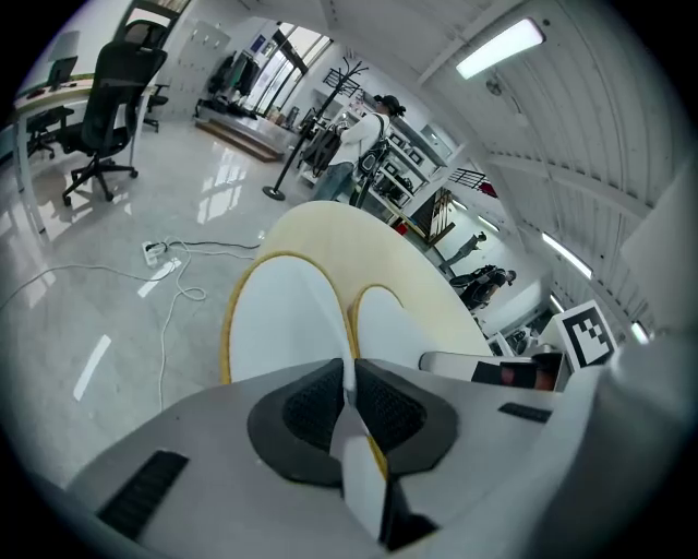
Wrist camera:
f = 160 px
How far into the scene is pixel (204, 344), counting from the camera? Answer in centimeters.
Depth: 60.8 centimeters.
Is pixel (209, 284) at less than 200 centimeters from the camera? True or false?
true
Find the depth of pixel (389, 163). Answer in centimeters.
It's roughly 251.2 centimeters from the lens.
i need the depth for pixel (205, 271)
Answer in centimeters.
Roughly 81.1 centimeters.
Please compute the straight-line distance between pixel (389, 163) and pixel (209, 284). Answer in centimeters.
Close to 309.1 centimeters.
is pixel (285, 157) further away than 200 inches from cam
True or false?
false
